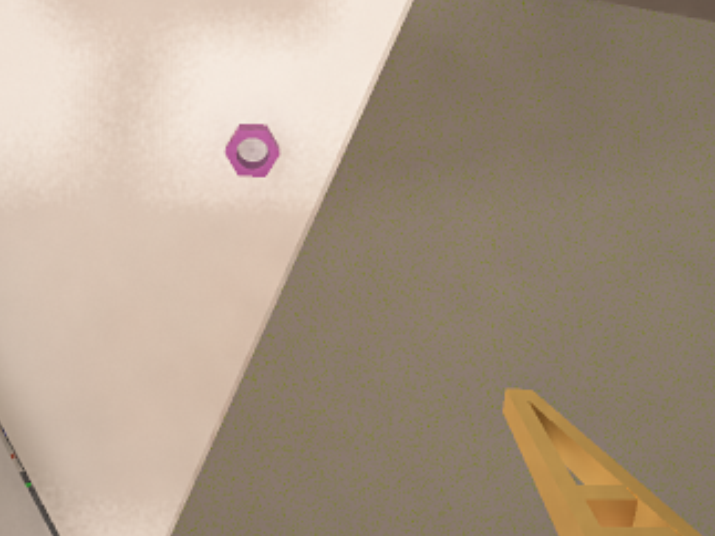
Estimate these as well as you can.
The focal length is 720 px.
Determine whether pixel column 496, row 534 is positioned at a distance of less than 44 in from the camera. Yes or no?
no
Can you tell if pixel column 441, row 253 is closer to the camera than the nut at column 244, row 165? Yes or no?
no
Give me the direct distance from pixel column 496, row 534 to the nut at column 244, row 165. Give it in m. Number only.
1.394
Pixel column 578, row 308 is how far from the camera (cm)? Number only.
125.6
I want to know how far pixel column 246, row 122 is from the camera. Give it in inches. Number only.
7.5
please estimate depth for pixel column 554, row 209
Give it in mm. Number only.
1171
